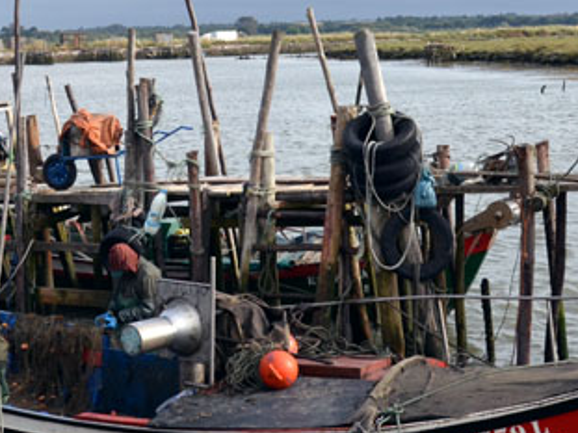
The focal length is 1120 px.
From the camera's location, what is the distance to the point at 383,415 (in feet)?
31.4

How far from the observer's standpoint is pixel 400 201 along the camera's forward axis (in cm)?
1177

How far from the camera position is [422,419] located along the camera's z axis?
9.50 m

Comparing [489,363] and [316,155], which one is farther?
[316,155]

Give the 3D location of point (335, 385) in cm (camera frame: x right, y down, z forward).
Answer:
(42, 157, 1057)

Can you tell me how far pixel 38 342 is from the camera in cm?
1161

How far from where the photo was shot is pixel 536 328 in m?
16.4

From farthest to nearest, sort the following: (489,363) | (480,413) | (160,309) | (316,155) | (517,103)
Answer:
(517,103)
(316,155)
(489,363)
(160,309)
(480,413)

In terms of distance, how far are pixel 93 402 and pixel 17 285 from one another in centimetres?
271

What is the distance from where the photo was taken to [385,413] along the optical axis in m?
9.56

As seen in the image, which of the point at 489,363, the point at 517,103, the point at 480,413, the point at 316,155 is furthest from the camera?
the point at 517,103

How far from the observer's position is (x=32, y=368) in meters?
11.7

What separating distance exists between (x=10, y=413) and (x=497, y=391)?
4.61 m

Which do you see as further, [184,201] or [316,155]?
[316,155]

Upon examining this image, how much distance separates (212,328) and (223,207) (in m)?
3.35

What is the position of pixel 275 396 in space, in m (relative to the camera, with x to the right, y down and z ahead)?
(-0.13, 1.67, 10.45)

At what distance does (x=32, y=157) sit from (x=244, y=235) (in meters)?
4.60

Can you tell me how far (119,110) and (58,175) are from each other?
40527mm

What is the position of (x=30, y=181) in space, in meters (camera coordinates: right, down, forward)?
(-3.43, -0.47, 14.57)

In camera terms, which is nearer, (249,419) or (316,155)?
(249,419)

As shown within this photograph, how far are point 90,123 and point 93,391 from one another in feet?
13.3

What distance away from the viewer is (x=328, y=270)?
12.2 meters

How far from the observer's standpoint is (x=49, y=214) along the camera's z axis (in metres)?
14.3
